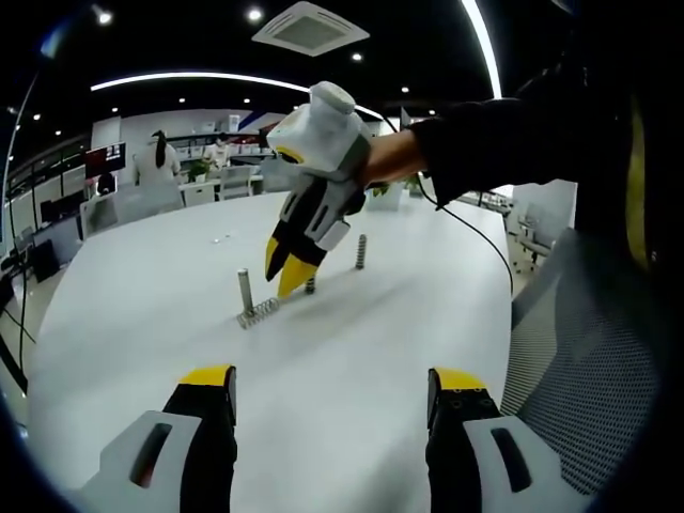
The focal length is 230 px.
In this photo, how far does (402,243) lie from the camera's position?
1.736 ft

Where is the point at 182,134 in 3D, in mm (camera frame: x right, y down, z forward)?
(-3562, -3024, 3667)

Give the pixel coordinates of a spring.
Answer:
(310,284)

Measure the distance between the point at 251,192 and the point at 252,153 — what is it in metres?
2.344

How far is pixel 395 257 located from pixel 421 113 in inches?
237.05

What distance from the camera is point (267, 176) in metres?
2.214

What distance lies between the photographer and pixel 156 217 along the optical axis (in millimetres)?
734

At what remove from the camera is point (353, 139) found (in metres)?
0.171

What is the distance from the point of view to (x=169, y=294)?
26.8 cm

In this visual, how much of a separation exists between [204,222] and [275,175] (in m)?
1.888

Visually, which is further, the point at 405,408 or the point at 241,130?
the point at 241,130

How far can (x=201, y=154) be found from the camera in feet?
13.374

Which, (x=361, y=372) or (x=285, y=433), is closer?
(x=285, y=433)

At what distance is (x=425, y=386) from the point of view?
171 millimetres

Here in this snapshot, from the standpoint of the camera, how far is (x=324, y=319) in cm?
25.8

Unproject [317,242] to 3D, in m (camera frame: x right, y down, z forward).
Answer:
(-0.017, -0.021, 0.206)

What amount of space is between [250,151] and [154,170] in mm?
3440

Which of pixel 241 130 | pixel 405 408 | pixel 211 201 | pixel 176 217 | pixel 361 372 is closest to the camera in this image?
pixel 405 408
